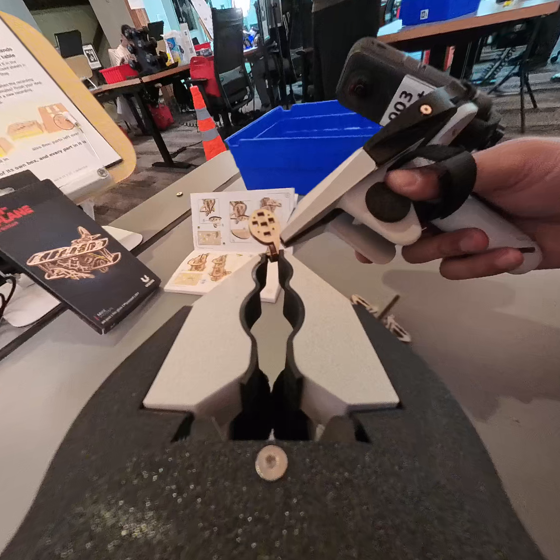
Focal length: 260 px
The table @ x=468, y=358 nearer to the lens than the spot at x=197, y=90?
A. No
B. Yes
B. Yes
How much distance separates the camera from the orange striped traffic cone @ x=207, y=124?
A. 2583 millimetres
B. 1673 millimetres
B. 1673 millimetres
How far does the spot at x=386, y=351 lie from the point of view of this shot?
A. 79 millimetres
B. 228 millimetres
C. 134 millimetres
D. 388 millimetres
A. 79 millimetres
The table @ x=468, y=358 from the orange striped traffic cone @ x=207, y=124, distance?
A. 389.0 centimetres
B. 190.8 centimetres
B. 190.8 centimetres
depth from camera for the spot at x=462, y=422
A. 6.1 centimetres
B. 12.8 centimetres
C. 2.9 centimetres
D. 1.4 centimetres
A. 6.1 centimetres
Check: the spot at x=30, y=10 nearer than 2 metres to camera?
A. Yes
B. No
B. No
